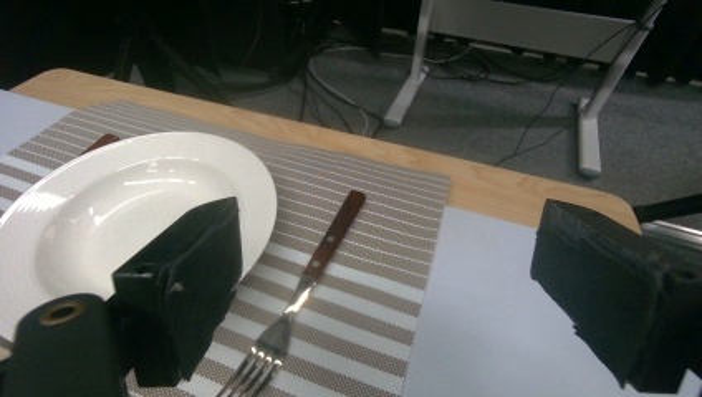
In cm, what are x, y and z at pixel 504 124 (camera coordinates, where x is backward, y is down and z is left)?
(-148.8, -30.4, -63.7)

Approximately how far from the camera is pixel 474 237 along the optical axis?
317 millimetres

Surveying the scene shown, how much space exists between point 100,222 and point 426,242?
283 millimetres

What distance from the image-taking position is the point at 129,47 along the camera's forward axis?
1.283 meters

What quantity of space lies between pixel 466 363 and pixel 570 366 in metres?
0.072

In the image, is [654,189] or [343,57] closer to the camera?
[654,189]

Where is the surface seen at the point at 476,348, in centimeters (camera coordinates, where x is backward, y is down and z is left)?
(-25.2, 10.6, -8.8)

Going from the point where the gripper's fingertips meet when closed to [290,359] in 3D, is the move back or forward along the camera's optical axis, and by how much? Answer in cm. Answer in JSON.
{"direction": "forward", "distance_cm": 13.2}

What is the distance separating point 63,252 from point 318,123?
1262 millimetres

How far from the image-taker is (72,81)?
0.516 meters

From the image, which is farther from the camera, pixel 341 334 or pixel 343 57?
pixel 343 57

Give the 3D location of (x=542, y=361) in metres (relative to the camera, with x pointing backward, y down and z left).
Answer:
(-0.247, 0.113, -0.133)

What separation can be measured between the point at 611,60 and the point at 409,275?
1.485 m

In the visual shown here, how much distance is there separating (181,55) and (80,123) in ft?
4.205

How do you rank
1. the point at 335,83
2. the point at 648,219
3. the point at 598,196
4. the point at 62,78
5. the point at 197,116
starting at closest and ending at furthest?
the point at 598,196, the point at 197,116, the point at 62,78, the point at 648,219, the point at 335,83

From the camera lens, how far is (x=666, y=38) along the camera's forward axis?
164.0cm

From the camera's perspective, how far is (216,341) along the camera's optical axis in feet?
0.826

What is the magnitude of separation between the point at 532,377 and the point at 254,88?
159.0 centimetres

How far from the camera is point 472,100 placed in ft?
5.278

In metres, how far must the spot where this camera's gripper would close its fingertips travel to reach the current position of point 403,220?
0.221

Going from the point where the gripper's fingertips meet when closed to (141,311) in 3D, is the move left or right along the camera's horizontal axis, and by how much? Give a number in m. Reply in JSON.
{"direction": "left", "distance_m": 0.045}

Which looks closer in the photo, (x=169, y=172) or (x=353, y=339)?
(x=353, y=339)

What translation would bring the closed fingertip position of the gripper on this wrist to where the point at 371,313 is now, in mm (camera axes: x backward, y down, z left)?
(-156, 79, -7)

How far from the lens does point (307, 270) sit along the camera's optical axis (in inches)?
11.14

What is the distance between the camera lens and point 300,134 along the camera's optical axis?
0.446 m

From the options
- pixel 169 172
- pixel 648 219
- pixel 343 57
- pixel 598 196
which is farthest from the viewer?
pixel 343 57

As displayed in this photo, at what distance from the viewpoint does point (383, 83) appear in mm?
1696
